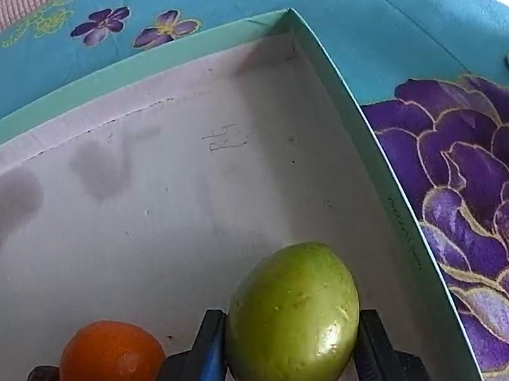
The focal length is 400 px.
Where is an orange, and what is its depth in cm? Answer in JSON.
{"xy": [110, 357], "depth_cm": 10.5}
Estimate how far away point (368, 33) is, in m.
0.192
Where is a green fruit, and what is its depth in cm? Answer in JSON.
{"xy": [290, 333], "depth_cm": 10.1}
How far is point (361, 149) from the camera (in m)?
0.142
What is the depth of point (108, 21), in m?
0.237
